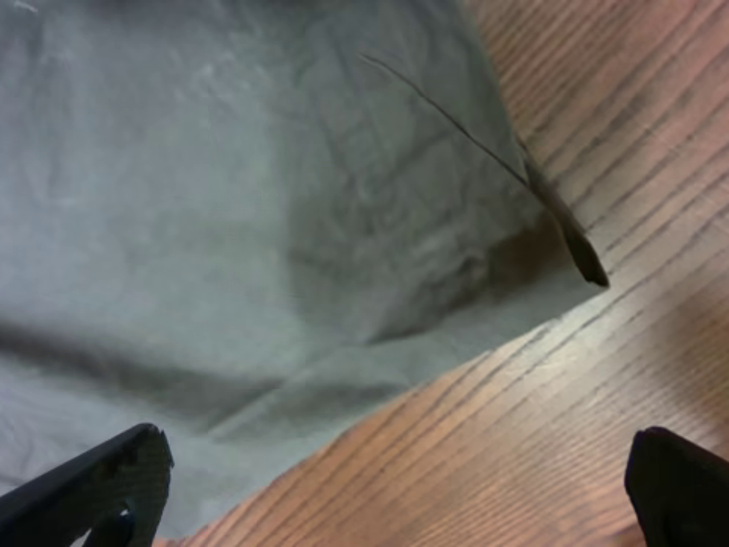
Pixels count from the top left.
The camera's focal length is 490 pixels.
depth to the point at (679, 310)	178 mm
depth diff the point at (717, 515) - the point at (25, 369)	-161 mm
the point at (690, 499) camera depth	73 mm
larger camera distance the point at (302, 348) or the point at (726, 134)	the point at (302, 348)
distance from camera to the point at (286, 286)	194 mm
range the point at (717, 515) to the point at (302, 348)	157 mm
